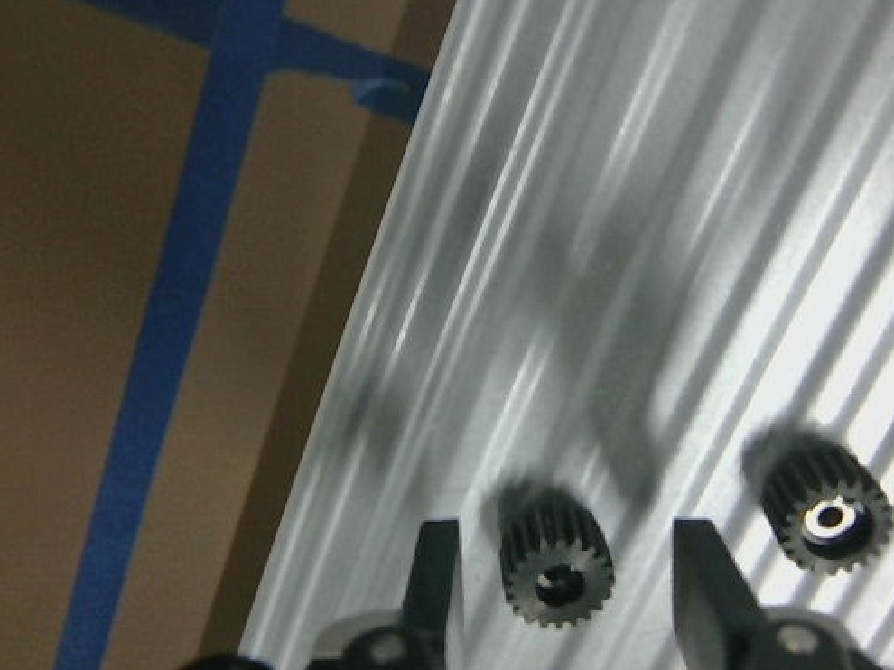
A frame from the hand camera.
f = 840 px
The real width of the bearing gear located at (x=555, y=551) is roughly 20 millimetres.
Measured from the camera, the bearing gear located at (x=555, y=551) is 155 millimetres away.
